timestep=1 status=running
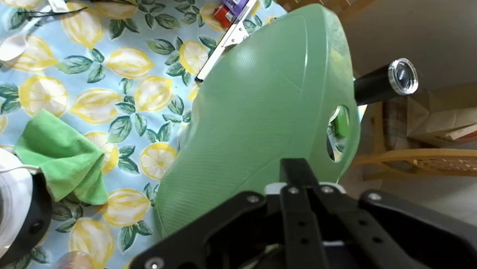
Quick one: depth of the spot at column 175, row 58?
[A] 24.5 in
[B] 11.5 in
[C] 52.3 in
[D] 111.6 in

A

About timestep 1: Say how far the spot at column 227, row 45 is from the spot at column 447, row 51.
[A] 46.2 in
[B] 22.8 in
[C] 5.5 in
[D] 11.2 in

A

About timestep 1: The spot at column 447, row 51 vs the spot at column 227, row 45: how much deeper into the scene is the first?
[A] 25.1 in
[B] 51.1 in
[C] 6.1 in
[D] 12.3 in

A

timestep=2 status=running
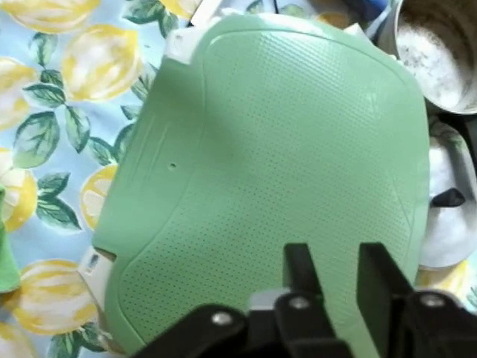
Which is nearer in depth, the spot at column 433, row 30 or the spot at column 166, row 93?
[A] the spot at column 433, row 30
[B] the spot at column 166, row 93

B

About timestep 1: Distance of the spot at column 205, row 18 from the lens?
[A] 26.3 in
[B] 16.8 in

A

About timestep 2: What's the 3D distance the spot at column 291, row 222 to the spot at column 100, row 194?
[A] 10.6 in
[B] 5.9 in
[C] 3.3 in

A

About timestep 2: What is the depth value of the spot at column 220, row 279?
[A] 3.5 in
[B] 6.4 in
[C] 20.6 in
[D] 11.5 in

D

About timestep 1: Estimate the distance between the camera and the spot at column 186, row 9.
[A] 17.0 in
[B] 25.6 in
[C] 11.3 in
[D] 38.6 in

B

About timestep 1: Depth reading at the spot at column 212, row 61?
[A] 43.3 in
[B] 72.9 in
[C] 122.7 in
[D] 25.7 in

D

